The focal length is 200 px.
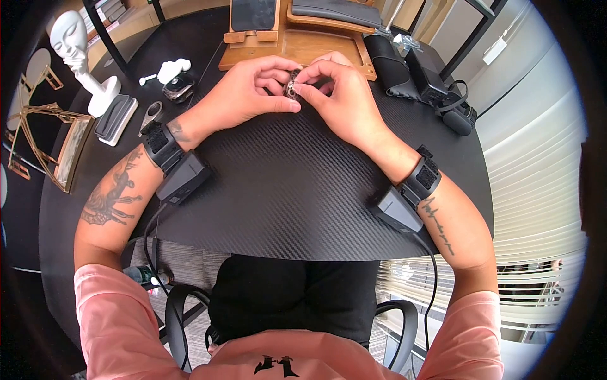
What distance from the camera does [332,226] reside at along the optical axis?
0.794 feet

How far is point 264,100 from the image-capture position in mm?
211

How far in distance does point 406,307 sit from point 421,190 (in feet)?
1.164

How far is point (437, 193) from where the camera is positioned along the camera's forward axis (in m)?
0.183

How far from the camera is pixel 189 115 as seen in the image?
7.48 inches

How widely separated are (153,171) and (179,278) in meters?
0.955

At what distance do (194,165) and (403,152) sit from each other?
229 mm

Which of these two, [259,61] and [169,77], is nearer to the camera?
[259,61]

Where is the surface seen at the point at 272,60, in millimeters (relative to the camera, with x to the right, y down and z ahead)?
(-32, -160, 207)

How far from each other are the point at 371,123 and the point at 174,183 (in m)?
0.227

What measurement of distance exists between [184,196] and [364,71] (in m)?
0.342

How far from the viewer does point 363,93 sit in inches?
7.34

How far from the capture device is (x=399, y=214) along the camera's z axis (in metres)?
0.196

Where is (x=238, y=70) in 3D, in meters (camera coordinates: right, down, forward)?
(-0.069, -0.136, 0.192)

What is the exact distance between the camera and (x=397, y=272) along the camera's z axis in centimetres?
91.3

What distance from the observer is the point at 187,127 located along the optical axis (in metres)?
0.191

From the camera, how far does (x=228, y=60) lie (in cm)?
26.9

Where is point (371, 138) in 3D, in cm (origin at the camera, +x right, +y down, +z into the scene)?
(8.1, -5.2, 19.8)

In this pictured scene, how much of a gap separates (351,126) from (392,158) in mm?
59
